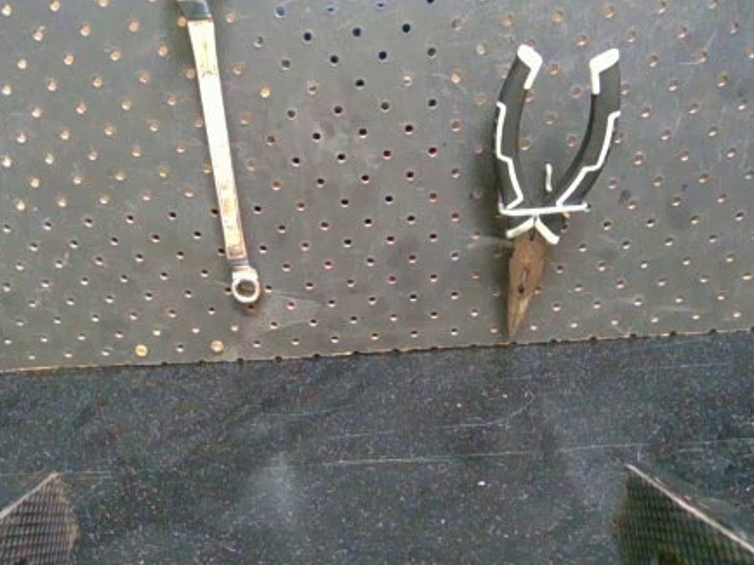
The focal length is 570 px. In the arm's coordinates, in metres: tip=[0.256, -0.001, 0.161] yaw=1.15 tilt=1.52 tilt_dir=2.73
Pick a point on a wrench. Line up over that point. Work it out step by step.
Wrench: at (216, 139)
Spot straight below the gripper: below the image
Gap right in the image ≈ -0.080 m
Gap up in the image ≈ 0.247 m
Image right, in the arm's axes = (cos(yaw), sin(yaw)) = (cos(1.15), sin(1.15)) = (0.408, 0.913)
Image up, in the arm's axes = (-sin(yaw), cos(yaw)) = (-0.913, 0.408)
Move = gap right × image right + gap up × image up = -0.080 × (0.408, 0.913) + 0.247 × (-0.913, 0.408) = (-0.258, 0.028) m
New position = tip + move = (0.256, -0.001) + (-0.258, 0.028) = (-0.002, 0.027) m
Distance to move = √((-0.258)² + 0.028²) = 0.260 m
Lined up before moving (within 0.02 m)? 0.260 ≥ 0.02, so no
